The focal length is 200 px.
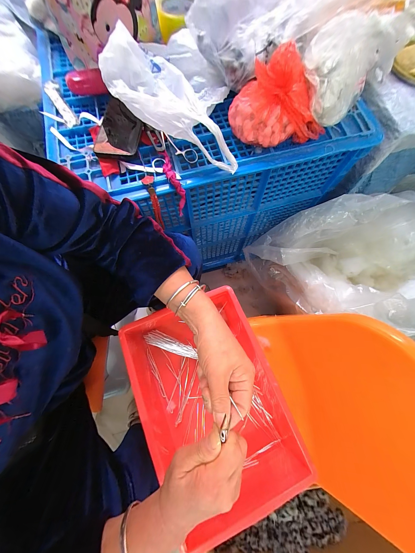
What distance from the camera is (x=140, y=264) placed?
0.999ft

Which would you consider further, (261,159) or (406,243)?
(406,243)

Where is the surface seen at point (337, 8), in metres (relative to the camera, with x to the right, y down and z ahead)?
(0.198, -0.408, 0.303)

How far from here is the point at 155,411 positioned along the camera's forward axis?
42.0 cm

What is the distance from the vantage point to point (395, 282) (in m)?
0.600

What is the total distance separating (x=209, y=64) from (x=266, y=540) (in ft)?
3.869

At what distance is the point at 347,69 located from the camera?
33.5 centimetres

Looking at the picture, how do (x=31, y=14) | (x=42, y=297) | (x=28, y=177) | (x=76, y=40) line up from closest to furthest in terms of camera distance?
(x=28, y=177) → (x=42, y=297) → (x=76, y=40) → (x=31, y=14)

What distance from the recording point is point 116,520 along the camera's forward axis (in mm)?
242

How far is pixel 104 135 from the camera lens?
24.22 inches

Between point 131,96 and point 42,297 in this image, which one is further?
point 131,96

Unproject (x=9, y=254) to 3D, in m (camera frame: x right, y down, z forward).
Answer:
(-0.207, -0.023, 0.208)

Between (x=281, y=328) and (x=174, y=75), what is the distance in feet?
1.756

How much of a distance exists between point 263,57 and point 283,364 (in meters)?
0.592

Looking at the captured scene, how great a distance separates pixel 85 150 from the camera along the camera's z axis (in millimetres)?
383

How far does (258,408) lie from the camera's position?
1.429ft

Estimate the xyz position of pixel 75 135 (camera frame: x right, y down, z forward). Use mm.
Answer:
(-266, -283, 401)

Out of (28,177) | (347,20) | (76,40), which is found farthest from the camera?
(76,40)

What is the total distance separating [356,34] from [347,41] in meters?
0.014

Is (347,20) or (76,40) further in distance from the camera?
(76,40)

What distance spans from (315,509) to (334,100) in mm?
1011

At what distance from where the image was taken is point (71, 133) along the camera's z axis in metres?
0.404

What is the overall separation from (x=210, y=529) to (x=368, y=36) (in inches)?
31.53
